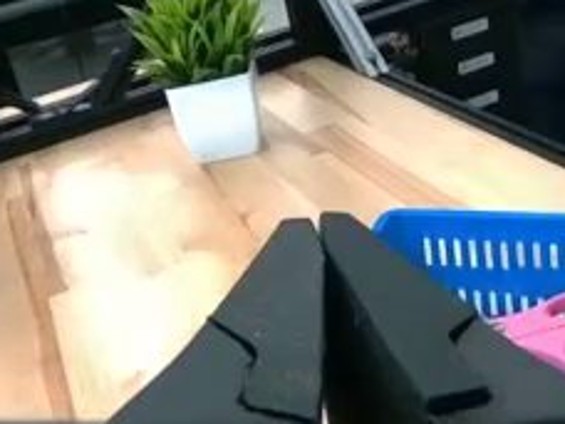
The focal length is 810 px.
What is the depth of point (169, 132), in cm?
72.4
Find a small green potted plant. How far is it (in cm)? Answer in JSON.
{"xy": [194, 23], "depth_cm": 58.6}
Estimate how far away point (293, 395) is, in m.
0.061
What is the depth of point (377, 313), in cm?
7.6
